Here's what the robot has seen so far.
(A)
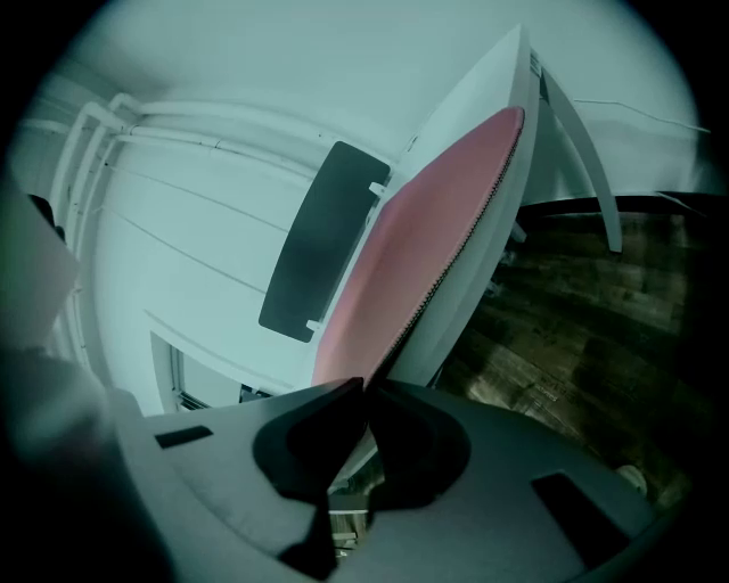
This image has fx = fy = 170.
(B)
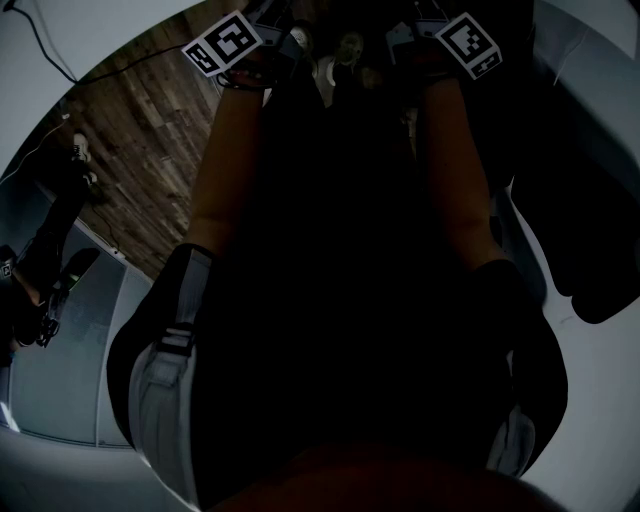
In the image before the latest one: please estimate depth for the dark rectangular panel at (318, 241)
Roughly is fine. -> 0.60 metres.
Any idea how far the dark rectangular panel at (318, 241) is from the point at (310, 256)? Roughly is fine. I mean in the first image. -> 0.06 metres.
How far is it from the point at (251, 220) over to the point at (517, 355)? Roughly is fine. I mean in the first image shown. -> 1.26 metres.
